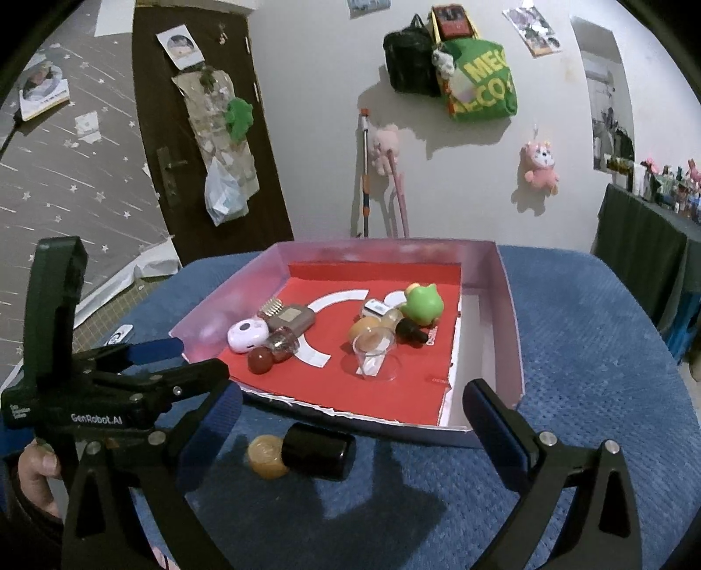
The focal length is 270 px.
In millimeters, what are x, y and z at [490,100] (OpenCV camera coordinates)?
(561, -822, 740)

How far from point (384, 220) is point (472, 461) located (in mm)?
1377

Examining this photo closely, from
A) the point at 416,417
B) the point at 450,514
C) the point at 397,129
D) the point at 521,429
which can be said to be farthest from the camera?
the point at 397,129

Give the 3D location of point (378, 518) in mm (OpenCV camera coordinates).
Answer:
(18, 140, 135)

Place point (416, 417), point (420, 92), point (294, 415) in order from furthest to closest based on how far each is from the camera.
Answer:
point (420, 92) → point (294, 415) → point (416, 417)

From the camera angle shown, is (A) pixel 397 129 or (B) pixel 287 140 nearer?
(A) pixel 397 129

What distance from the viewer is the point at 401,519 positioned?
0.131 metres

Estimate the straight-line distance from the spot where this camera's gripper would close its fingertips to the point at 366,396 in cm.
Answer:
10.2

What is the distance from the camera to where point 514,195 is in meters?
1.055

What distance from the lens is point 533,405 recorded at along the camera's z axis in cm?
17.4

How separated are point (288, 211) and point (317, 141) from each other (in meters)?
0.498

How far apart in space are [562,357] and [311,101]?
1.515 metres

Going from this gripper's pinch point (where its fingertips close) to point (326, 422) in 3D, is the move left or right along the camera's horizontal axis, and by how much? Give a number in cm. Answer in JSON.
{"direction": "left", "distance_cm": 2.1}

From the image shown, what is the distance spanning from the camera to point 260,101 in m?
1.174

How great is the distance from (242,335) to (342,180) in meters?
1.288

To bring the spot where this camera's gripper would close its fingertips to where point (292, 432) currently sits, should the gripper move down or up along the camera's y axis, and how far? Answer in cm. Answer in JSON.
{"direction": "down", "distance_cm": 5.3}

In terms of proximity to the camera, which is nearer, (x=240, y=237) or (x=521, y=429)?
(x=521, y=429)

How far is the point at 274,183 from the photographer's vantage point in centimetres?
143.7

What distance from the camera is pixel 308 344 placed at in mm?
295

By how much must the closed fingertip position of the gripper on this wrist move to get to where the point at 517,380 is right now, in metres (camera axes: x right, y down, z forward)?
(0.098, 0.009, 0.004)

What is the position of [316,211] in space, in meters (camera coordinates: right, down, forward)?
(-0.210, -0.555, 1.539)

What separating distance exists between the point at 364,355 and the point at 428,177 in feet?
3.999

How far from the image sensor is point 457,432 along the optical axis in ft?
0.466

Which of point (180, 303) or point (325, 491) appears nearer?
point (325, 491)

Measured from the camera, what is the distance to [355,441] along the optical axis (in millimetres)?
172

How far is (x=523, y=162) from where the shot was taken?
93.7 centimetres

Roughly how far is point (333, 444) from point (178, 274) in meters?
0.660
